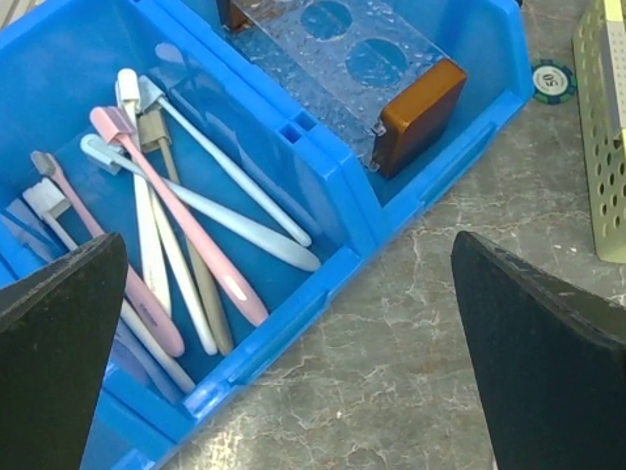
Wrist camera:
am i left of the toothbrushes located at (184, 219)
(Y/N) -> N
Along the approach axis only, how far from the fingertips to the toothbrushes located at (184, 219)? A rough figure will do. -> 134 millimeters
